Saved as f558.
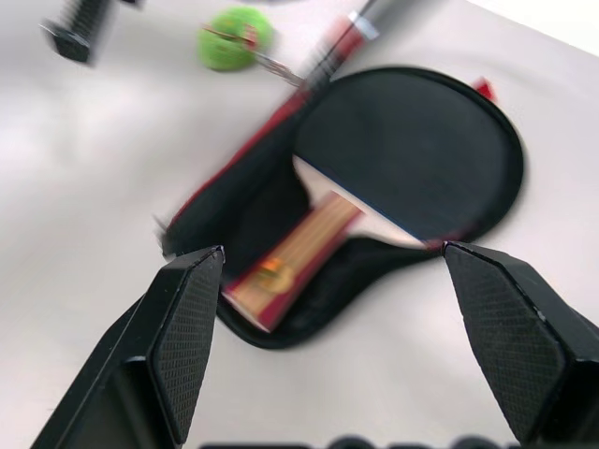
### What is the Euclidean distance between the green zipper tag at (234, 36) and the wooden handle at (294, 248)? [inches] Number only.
8.1

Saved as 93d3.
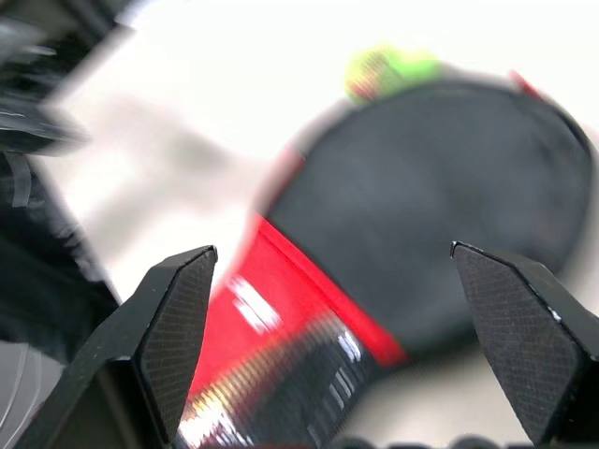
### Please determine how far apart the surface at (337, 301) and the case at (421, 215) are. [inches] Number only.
2.5

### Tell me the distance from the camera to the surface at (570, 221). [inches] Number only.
6.4

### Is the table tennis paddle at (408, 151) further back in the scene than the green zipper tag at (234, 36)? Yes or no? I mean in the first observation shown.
No.

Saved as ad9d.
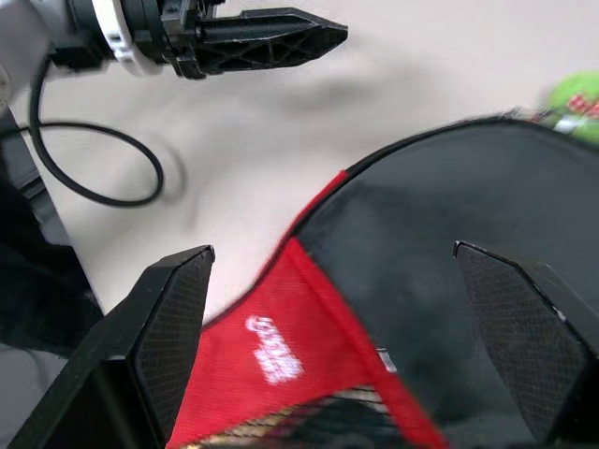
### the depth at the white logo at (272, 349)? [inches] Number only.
7.2

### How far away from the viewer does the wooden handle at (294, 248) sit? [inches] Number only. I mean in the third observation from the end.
9.1

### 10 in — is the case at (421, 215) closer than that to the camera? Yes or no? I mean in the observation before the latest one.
Yes.

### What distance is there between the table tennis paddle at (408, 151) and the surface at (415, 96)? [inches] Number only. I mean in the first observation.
2.3

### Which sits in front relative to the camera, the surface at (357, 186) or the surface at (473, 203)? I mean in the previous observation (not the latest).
surface at (473, 203)

